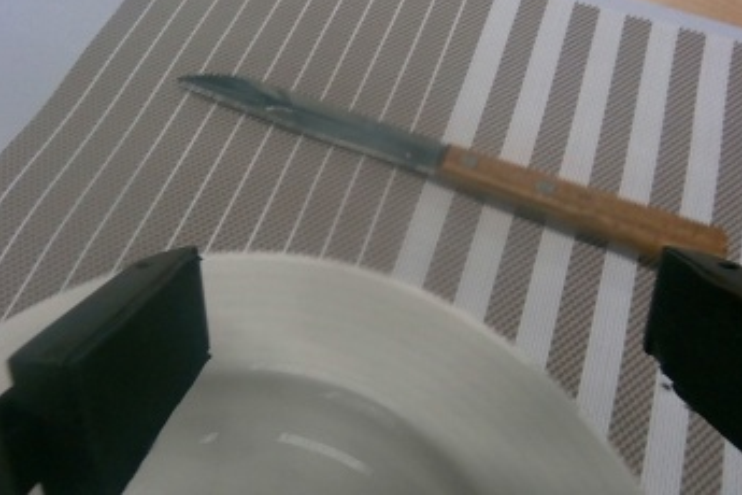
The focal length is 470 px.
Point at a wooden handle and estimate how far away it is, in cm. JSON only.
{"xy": [624, 222], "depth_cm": 15.4}
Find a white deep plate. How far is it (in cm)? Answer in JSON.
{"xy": [362, 392], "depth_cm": 11.7}
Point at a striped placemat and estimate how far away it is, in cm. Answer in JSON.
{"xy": [682, 117], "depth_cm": 18.4}
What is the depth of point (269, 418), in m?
0.12
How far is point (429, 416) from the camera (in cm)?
11.5
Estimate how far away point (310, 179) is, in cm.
17.1
